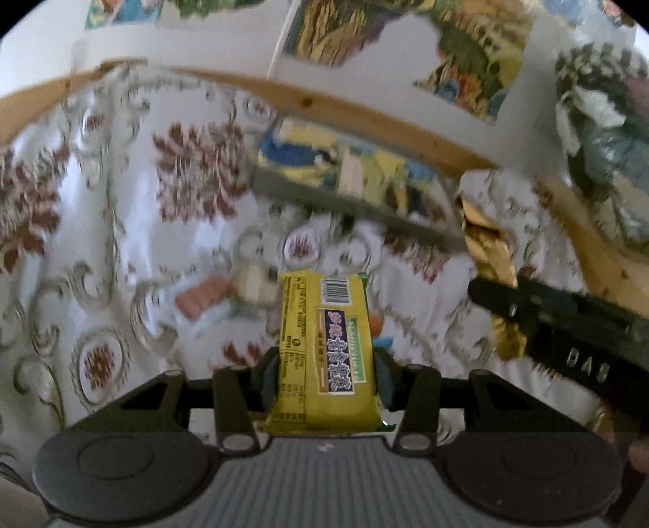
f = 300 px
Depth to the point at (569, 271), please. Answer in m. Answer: I'd say 0.414 meters.
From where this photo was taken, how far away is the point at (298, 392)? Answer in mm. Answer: About 130 millimeters.
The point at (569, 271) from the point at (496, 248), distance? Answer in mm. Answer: Just about 414 millimeters.
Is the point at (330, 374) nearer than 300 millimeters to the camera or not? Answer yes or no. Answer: yes
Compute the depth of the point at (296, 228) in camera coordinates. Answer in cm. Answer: I'd say 39.1 centimeters.
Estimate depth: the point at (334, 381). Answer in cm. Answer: About 13.5 centimeters.
